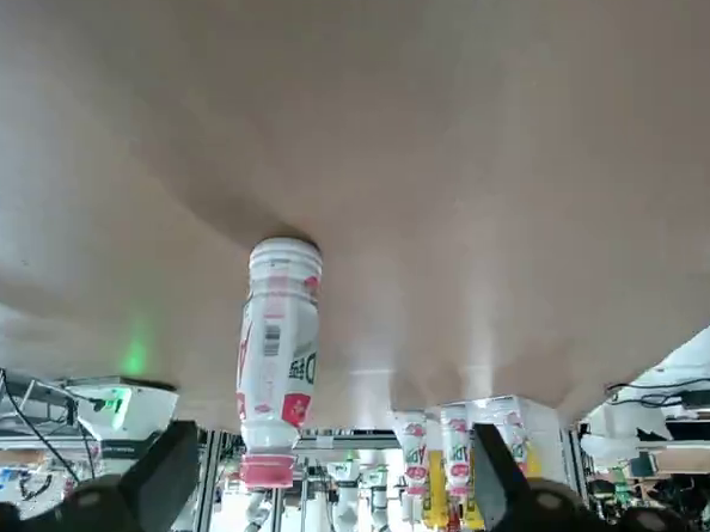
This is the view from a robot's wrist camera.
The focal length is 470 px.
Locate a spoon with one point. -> Spoon not found
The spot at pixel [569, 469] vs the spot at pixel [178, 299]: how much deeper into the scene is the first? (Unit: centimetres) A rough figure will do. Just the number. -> 76
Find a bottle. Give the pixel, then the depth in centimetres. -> [276, 356], 36 cm
